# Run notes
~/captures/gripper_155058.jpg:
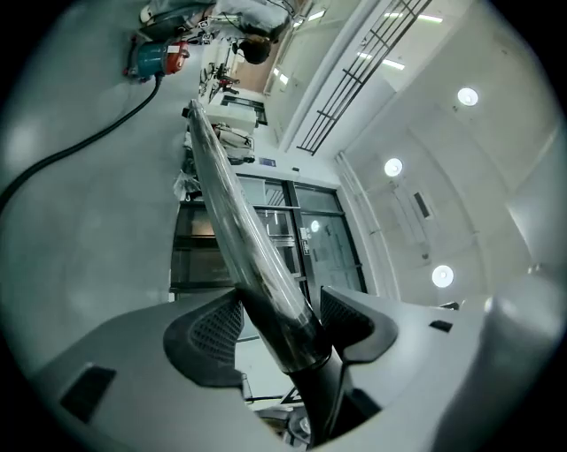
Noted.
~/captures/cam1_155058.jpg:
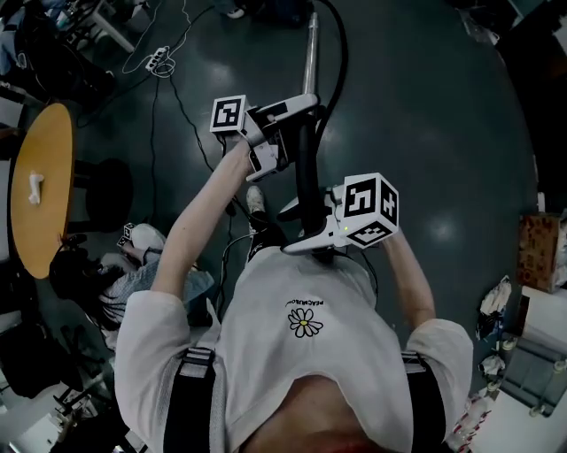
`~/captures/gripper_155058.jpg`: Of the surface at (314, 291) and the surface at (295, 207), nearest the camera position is the surface at (314, 291).
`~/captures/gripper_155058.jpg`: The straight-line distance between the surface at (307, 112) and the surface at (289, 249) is 12ft.
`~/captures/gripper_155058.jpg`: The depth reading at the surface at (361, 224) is 13ft.
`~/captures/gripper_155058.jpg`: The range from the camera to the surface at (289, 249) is 10ft.
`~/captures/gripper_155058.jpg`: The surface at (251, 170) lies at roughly 11ft from the camera.
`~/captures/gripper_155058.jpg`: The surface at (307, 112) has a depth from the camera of 9ft.
